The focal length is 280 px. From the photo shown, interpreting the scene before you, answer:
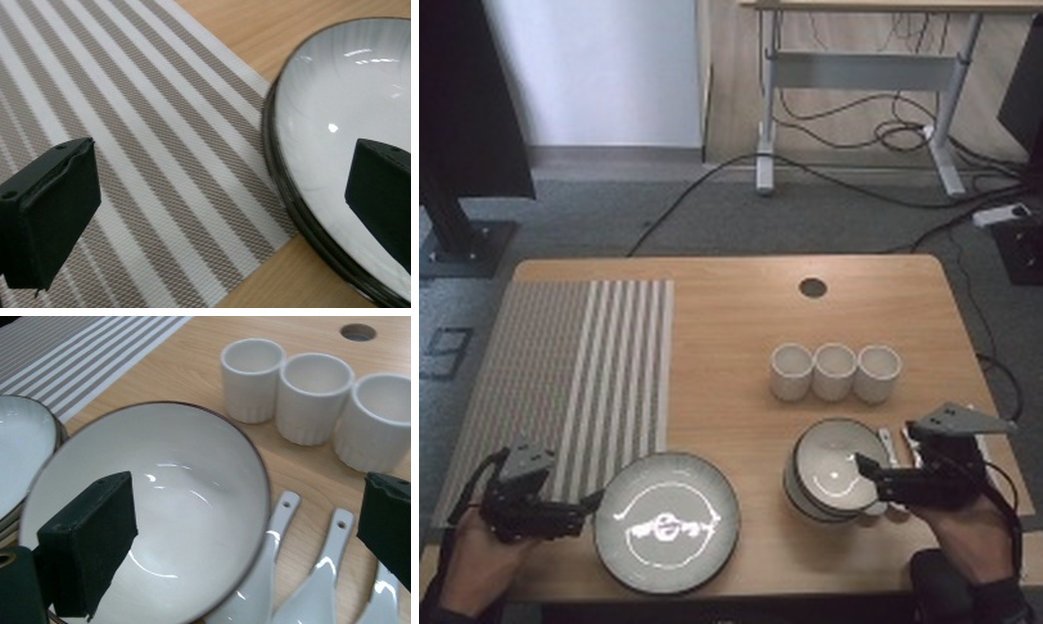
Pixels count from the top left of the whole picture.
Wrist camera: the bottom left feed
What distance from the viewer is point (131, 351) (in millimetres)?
420

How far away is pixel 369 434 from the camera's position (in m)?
0.21

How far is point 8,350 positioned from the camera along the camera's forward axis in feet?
1.52

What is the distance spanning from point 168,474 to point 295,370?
16.0 cm

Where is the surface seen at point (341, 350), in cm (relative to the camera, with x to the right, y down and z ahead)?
(18.4, -16.3, 36.7)

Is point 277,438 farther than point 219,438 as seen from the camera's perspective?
Yes

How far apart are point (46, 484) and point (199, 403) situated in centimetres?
22.0

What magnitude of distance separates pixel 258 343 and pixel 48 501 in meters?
0.24

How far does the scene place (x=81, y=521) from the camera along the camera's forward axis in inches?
2.63

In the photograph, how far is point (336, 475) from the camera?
10.02 inches

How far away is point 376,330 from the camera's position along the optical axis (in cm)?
38.4

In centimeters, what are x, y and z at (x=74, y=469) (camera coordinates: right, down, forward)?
(-7.3, 0.0, 15.9)

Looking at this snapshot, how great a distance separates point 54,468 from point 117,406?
21.7 cm

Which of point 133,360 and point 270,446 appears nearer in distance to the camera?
point 270,446

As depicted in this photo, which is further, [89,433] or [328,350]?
[328,350]

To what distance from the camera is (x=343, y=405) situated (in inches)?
9.32

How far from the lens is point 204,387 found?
35.1cm
